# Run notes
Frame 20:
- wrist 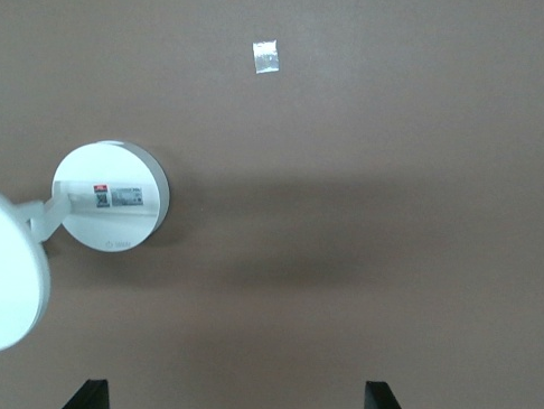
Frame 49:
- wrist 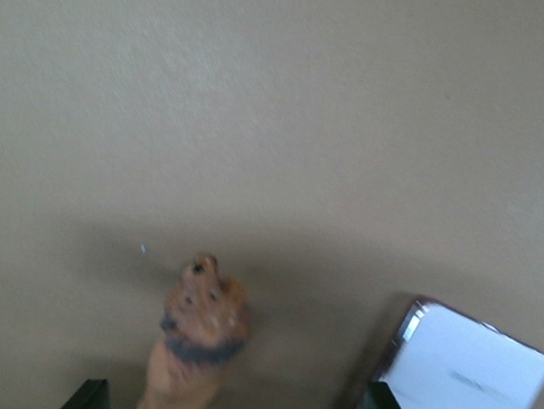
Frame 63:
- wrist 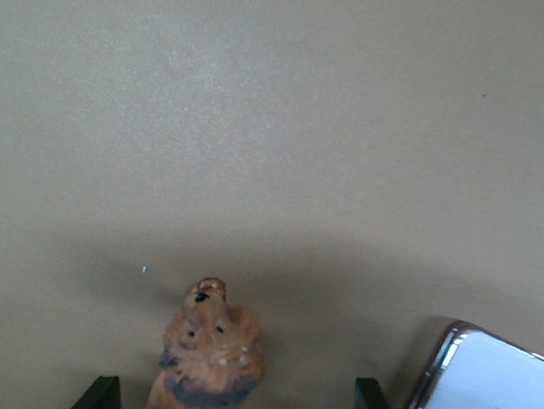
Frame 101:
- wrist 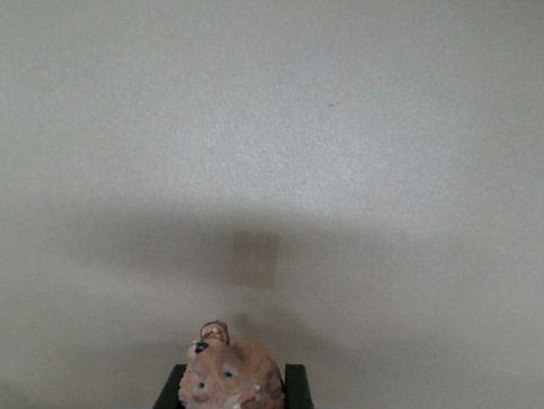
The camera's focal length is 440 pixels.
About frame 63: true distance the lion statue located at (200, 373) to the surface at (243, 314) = 0.029 metres
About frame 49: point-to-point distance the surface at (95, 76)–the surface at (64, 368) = 0.146 metres
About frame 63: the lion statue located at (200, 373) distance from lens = 0.143 metres
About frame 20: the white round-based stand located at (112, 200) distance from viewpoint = 0.466 metres
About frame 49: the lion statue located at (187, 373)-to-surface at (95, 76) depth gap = 0.029 metres
